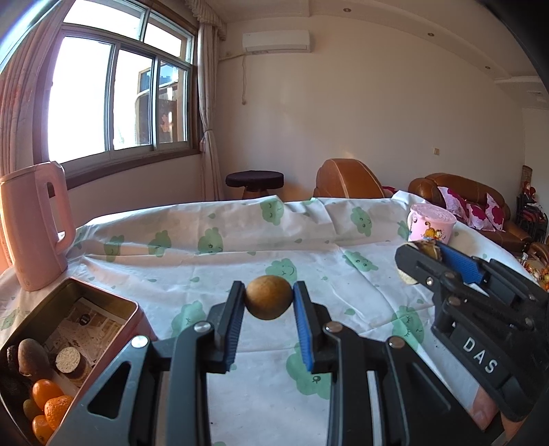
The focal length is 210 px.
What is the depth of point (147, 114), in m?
1.333
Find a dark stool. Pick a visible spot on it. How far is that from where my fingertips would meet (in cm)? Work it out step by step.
Where the fingertips would meet: at (268, 289), depth ~ 13.1 cm
Dark stool: at (256, 182), depth ~ 193.7 cm
Ahead = object depth - fingertip depth = 193.7 - 13.1 = 180.6 cm
Right of the fingertips ~ -11.5 cm
Down from the fingertips ~ -53.3 cm
Total distance = sqrt(ahead**2 + right**2 + down**2) = sqrt(180.6**2 + (-11.5)**2 + (-53.3)**2) = 188.7 cm
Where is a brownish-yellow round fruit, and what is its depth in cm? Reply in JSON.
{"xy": [269, 296], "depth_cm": 10.5}
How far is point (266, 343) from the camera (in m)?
0.182
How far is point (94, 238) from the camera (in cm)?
30.2
